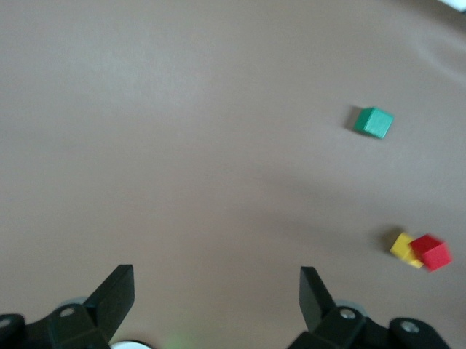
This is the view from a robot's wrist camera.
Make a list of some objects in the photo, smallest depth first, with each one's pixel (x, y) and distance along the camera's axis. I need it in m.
- teal cube: [373, 121]; 0.574 m
- red cube: [432, 251]; 0.574 m
- yellow cube: [401, 248]; 0.648 m

